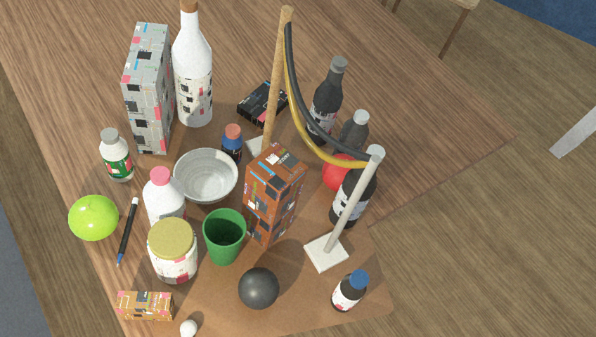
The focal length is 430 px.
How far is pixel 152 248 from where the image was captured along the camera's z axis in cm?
67.3

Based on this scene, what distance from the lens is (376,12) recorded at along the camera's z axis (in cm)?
131.0

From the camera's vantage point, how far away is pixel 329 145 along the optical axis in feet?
3.274

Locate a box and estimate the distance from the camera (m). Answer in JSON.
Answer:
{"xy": [145, 305], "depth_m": 0.676}

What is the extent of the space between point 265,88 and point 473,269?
48.09 inches

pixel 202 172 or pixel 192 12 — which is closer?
pixel 192 12

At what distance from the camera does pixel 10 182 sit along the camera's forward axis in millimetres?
1646

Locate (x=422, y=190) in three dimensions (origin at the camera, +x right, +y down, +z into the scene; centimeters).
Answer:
(27.8, 4.9, 96.9)

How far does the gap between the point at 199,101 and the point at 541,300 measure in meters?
1.575

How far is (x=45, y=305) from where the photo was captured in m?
1.429

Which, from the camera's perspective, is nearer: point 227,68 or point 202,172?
point 202,172

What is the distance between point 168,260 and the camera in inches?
26.86

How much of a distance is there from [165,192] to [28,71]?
0.553 meters

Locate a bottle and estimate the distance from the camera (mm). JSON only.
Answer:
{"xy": [232, 142], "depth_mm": 864}

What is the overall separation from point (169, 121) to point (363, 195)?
0.448m

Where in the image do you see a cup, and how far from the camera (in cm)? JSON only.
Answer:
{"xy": [223, 234], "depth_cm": 80.3}

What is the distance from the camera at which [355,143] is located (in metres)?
0.898

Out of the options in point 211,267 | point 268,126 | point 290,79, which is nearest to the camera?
point 290,79

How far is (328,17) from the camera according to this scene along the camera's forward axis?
1.260 meters

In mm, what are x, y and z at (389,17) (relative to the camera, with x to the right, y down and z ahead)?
(276, -456, 1307)
